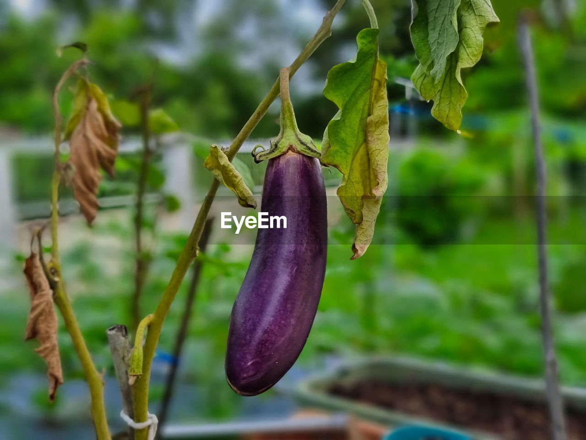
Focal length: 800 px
Query: Let me know the length of the green leaf located at x=359, y=135. I need it in mm. Return JSON.
Result: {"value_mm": 133}
Query: What's the distance to the withered leaf located at x=43, y=321 from the camera position? I need it in mm. Return JSON.
Result: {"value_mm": 549}
Query: I need to know which is larger in reality, the withered leaf located at x=43, y=321 or the green calyx. Return JSON.
Result: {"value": "withered leaf"}
Query: Between the plant stem located at x=139, y=211 and the green calyx, which is further from where the shot was taken? Return JSON.
Result: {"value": "plant stem"}
Query: I'd like the real length of the purple eggplant, please. I need it in mm. Return JSON.
Result: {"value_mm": 156}
